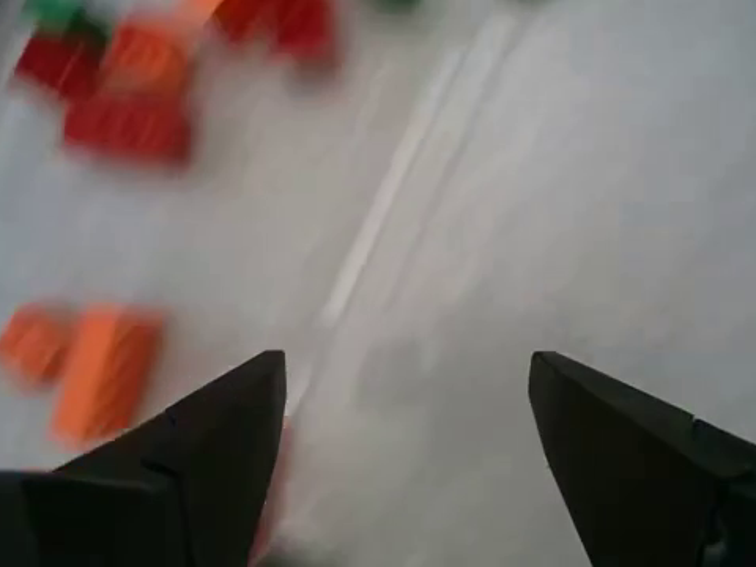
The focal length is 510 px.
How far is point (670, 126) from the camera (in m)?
0.213
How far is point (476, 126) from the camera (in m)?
0.231
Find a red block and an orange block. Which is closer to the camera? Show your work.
Red block: pixel (55, 65), depth ~ 25.5 cm
Orange block: pixel (118, 331), depth ~ 23.2 cm
Comparison: 23.2 < 25.5
Closer: orange block
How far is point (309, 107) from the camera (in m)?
0.250
